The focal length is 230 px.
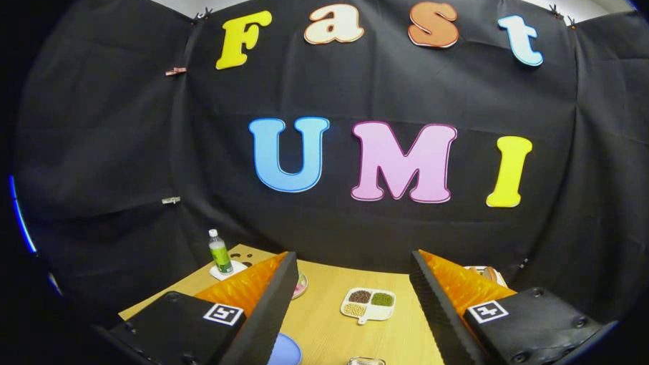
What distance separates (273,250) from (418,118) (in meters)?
0.825

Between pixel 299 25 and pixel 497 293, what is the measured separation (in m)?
0.982

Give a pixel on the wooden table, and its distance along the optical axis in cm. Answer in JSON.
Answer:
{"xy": [329, 334], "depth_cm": 49.7}

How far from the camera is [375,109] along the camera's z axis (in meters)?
0.696

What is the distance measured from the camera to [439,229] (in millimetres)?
727

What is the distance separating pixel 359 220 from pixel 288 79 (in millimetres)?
628

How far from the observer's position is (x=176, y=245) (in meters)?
1.006

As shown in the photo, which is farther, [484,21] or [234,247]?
[234,247]

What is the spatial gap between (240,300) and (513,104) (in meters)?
0.872

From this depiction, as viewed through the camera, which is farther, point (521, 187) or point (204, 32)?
point (204, 32)

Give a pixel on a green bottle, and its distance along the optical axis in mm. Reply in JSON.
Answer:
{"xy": [220, 252], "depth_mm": 744}

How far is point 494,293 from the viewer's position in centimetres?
7.8

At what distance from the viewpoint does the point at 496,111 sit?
57.2cm

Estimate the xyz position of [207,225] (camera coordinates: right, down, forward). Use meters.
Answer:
(-0.581, 0.248, 1.046)

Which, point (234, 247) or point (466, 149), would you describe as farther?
point (234, 247)

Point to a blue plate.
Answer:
[285, 356]

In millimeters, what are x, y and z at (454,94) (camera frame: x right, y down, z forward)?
(404, -314, 606)

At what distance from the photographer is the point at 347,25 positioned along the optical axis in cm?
64.3

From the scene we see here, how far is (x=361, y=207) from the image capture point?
0.793m

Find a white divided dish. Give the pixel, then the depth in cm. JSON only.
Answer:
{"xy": [368, 304], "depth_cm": 60.7}

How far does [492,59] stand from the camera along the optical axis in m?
0.526
